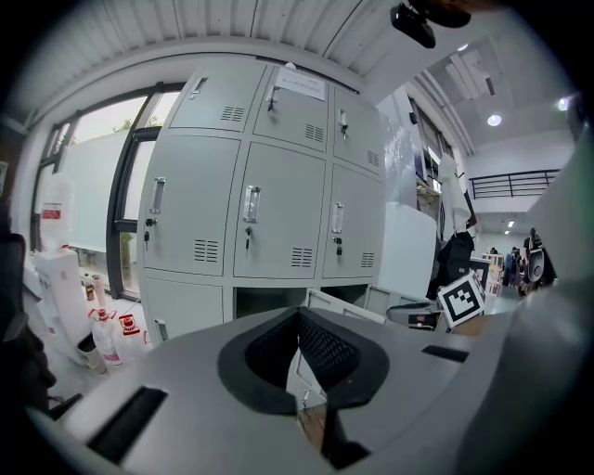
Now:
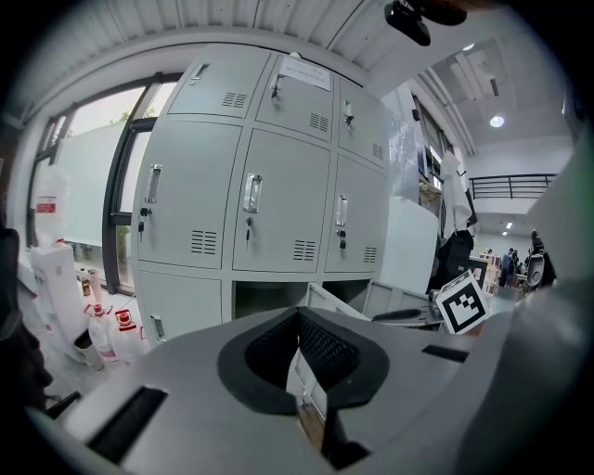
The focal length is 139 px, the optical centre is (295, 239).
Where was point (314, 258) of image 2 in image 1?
[311, 264]
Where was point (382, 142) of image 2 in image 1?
[378, 149]
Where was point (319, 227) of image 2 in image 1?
[316, 235]
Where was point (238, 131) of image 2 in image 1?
[237, 144]
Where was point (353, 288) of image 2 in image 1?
[351, 294]
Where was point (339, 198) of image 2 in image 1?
[335, 206]
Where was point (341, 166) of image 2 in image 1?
[336, 175]
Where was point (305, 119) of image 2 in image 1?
[301, 130]
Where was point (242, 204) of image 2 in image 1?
[242, 214]
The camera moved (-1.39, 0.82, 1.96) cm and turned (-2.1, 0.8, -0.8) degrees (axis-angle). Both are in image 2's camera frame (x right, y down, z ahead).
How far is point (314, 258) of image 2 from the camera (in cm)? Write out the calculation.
In image 1: (311, 264)
Lens distortion: small
Corrected for the turn = (311, 264) rotated by (2.1, -0.8, 0.8) degrees = (309, 259)
Disparity in x = 309 - 314 = -5 px, too small to triangulate
Depth by eye ≈ 44.7 cm
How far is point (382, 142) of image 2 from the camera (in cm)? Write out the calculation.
In image 1: (378, 149)
Lens distortion: too large to triangulate
Depth by eye ≈ 51.3 cm
